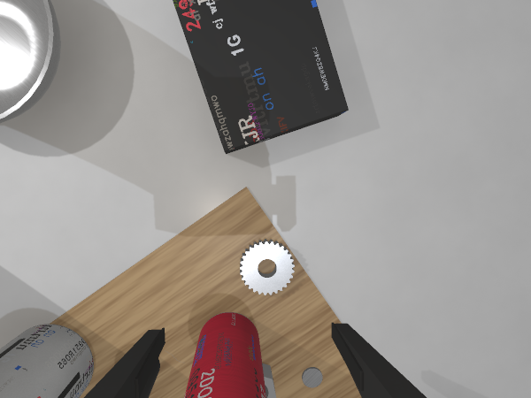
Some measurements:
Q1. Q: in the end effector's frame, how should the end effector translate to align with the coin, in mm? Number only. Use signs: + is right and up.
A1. +60, -116

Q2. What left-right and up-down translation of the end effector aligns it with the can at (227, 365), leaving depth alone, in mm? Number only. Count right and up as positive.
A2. -13, -52

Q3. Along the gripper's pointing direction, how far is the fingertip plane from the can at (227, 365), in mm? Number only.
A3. 51

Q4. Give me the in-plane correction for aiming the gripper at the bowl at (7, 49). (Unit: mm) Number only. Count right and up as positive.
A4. -191, +168

